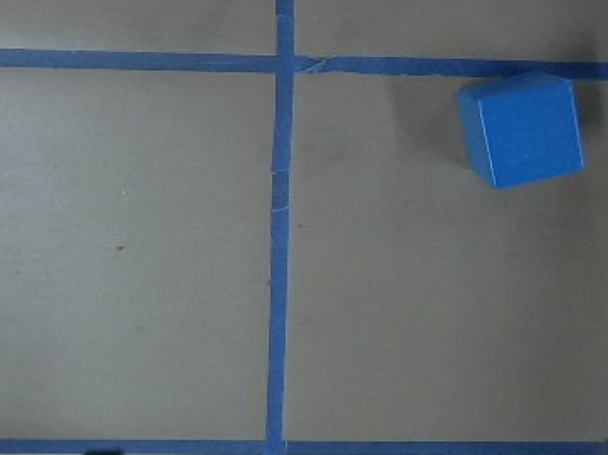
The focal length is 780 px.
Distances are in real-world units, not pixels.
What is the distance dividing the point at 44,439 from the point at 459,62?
338 millimetres

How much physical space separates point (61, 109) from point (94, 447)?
0.211 metres

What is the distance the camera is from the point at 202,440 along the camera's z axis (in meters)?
0.495

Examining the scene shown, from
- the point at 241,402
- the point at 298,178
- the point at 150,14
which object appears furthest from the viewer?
the point at 241,402

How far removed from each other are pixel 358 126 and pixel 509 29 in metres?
0.100

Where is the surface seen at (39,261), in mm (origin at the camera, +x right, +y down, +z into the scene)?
(-155, 19, 458)

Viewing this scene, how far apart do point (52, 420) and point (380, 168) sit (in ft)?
0.829

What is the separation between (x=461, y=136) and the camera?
0.447m

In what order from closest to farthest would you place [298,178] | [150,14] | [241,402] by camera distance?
1. [150,14]
2. [298,178]
3. [241,402]

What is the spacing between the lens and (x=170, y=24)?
1.388ft

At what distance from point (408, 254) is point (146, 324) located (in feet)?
0.532

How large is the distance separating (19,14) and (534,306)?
34.3 centimetres

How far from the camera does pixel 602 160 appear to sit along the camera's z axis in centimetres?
45.4

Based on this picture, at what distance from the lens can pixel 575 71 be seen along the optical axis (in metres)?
0.439

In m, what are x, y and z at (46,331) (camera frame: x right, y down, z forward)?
(-0.154, 0.062, 0.470)

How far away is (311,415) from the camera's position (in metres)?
0.492

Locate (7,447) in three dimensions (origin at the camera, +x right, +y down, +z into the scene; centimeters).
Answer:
(-18.3, 13.6, 49.0)

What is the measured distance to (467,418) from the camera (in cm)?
49.7

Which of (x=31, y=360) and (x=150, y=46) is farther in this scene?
(x=31, y=360)

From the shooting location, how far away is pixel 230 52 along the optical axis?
1.407 ft

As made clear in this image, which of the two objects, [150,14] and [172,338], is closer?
[150,14]

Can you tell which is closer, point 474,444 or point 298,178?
point 298,178

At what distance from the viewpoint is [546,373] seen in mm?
491
